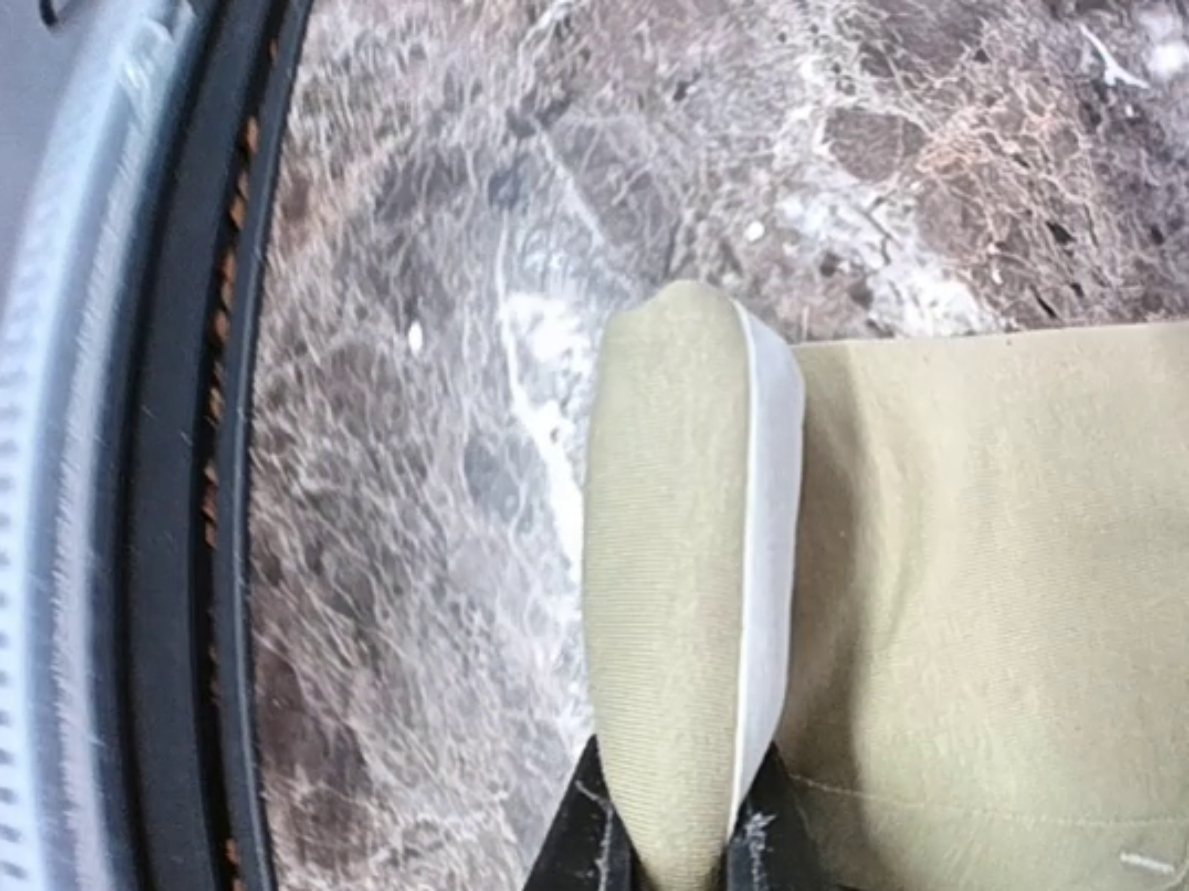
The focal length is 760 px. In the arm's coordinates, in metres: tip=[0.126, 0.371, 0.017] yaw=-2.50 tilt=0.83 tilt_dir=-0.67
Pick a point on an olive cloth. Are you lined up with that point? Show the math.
Olive cloth: pixel (1095, 704)
Spot straight below the gripper: (676, 800)
Offset right in the image ≈ 0.056 m
Offset up in the image ≈ 0.011 m
Image right, in the arm's axes = (cos(yaw), sin(yaw)) = (cos(-2.50), sin(-2.50)) = (-0.801, -0.598)
Image up, in the arm's axes = (-sin(yaw), cos(yaw)) = (0.598, -0.801)
Move = offset right × image right + offset up × image up = 0.056 × (-0.801, -0.598) + 0.011 × (0.598, -0.801) = (-0.038, -0.042) m
Target = tip + move = (0.126, 0.371) + (-0.038, -0.042) = (0.088, 0.329) m
Distance to move = √((-0.038)² + (-0.042)²) = 0.057 m
Lined up (within 0.02 m)? 0.057 ≥ 0.02, so no
